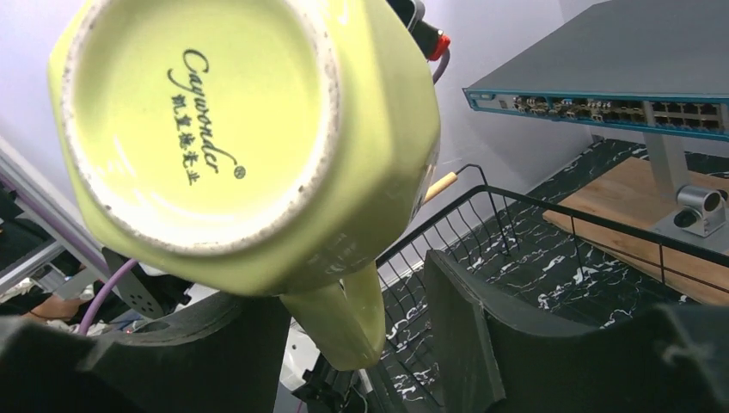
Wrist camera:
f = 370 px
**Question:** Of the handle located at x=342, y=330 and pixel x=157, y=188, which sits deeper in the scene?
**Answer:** The handle located at x=342, y=330 is the more distant one.

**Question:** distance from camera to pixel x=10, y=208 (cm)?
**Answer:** Estimated at 59.3 centimeters.

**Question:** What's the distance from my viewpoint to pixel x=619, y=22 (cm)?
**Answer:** Roughly 53.0 centimeters.

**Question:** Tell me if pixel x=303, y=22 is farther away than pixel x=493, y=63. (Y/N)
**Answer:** N.

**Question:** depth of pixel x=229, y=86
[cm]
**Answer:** The depth is 6.8 centimeters.

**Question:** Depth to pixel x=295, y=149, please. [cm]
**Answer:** Pixel x=295, y=149 sits about 6.7 centimeters away.

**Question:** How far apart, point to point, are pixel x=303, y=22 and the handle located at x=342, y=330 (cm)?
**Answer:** 8.9 centimeters

